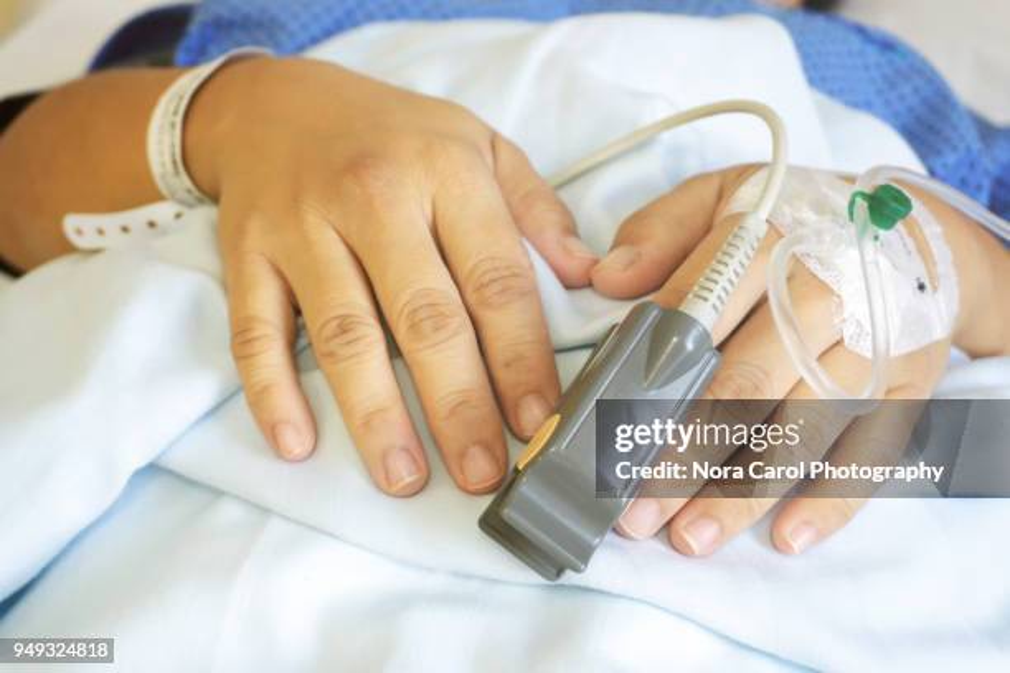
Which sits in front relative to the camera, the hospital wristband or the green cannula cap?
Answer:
The green cannula cap.
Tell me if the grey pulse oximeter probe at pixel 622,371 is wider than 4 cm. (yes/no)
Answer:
No.
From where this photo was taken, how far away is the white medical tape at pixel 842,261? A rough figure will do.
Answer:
About 36 cm.
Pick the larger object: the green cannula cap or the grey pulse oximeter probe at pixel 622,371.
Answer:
The grey pulse oximeter probe.
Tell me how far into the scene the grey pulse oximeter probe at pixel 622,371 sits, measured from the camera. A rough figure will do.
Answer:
About 32 cm.
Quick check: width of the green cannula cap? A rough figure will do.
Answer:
About 1 cm.
